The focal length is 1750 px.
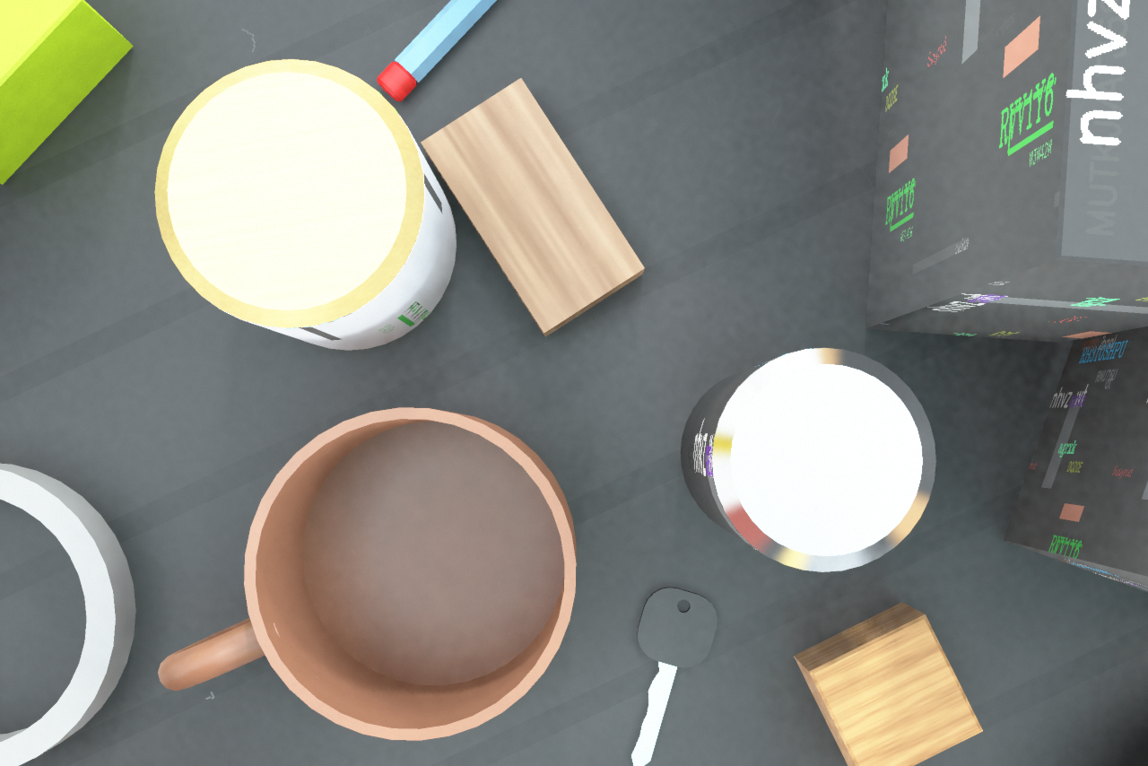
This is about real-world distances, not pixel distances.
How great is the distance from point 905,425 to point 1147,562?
0.065 metres

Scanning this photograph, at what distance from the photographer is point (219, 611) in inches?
21.37

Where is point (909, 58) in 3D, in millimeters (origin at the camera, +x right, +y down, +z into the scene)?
(96, -93, 500)

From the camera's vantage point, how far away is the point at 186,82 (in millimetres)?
547

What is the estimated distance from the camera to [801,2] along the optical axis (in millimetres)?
548

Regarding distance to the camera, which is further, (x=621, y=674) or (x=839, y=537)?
(x=621, y=674)

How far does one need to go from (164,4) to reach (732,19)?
17.8cm

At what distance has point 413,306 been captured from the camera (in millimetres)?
495

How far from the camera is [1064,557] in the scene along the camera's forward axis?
19.37 inches

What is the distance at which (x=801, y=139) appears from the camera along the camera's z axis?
0.547 metres

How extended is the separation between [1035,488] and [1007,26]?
0.187 metres

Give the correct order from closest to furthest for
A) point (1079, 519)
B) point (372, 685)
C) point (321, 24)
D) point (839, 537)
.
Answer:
point (839, 537) → point (1079, 519) → point (372, 685) → point (321, 24)

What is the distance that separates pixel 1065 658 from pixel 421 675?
0.199 metres

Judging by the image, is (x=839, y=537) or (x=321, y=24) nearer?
(x=839, y=537)

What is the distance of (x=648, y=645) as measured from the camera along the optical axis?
53.9 centimetres

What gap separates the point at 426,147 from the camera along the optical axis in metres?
0.526

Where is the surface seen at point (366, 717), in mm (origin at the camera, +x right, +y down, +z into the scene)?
(-55, 89, 466)
